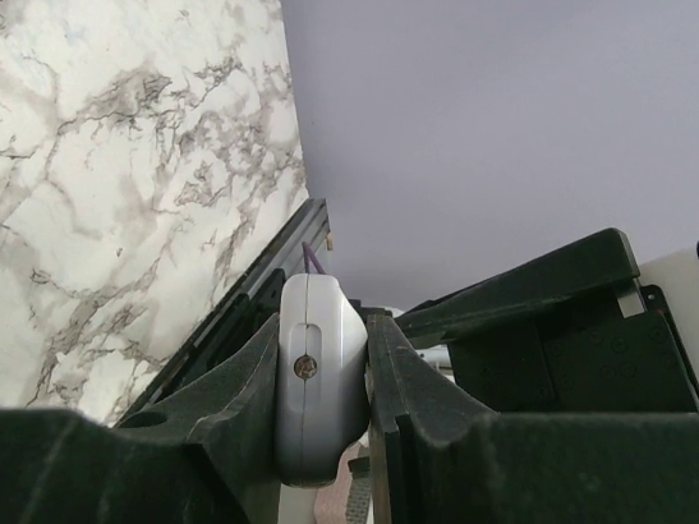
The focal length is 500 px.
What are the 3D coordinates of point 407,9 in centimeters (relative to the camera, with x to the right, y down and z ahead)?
(7.4, -32.4, 63.9)

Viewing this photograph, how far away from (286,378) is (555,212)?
2.317 ft

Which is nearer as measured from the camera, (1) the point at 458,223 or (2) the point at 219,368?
(2) the point at 219,368

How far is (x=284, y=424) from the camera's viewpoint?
0.107 metres

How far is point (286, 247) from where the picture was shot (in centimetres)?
66.4

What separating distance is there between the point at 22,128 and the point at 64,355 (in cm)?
13.5

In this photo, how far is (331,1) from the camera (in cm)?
65.2

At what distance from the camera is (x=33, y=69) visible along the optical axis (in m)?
0.284

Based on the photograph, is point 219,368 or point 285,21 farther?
point 285,21

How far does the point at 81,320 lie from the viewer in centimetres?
32.0

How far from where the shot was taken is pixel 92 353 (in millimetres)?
330

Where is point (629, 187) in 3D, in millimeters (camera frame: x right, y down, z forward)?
(394, -105, 693)

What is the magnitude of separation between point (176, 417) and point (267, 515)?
0.035 meters

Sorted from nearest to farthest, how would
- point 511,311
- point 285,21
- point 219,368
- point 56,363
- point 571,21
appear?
1. point 219,368
2. point 511,311
3. point 56,363
4. point 571,21
5. point 285,21

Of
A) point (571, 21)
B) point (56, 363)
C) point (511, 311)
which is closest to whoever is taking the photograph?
point (511, 311)

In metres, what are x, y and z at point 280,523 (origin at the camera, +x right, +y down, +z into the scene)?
(-0.090, 0.342, 0.650)

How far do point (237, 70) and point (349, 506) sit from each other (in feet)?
2.257

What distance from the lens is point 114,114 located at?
1.144ft

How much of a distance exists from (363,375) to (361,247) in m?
0.708

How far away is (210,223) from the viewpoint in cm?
47.6

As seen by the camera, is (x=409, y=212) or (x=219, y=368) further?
(x=409, y=212)

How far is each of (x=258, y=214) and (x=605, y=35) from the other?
0.478 m

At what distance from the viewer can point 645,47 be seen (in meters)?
0.606
